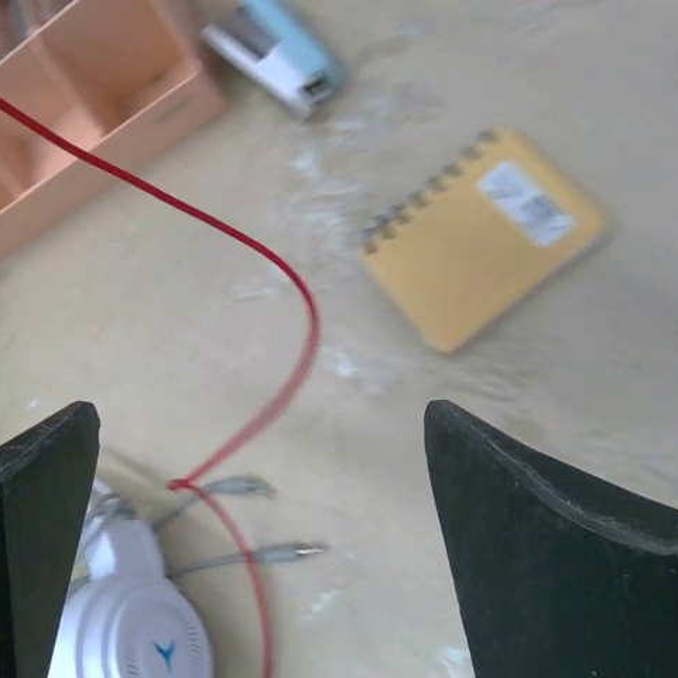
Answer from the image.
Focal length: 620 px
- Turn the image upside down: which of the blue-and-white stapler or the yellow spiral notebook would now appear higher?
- the yellow spiral notebook
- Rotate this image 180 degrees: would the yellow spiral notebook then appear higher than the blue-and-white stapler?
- yes
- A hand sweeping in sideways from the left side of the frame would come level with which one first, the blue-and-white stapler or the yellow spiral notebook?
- the blue-and-white stapler
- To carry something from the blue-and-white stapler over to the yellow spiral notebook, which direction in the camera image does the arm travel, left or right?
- right
